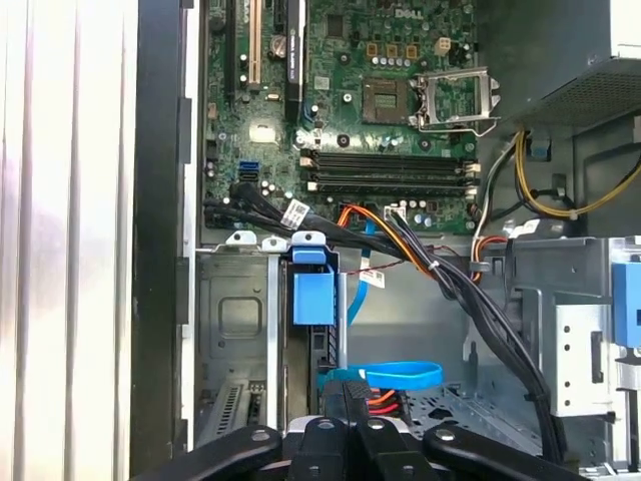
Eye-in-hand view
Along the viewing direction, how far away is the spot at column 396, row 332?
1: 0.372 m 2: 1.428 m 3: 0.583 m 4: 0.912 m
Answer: 1
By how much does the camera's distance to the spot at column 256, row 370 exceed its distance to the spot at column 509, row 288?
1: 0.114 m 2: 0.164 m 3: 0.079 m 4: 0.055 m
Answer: 4
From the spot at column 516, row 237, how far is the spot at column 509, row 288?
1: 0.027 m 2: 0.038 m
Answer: 2
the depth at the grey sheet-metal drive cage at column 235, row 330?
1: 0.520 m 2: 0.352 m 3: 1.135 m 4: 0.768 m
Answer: 2
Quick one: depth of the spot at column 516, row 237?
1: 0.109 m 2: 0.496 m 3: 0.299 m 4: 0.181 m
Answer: 3
